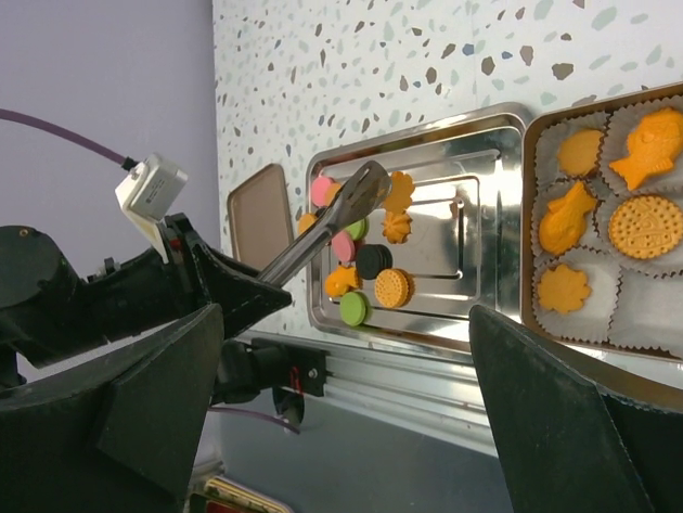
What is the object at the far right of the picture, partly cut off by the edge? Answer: It is a box with white paper liners holding orange-yellow cookies.
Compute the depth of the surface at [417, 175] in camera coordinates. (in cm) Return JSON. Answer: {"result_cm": 49.9}
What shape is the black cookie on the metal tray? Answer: Round, like a disc
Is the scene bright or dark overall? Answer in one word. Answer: Bright
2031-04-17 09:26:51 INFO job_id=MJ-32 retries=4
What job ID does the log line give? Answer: The job ID in the log line is MJ-32.
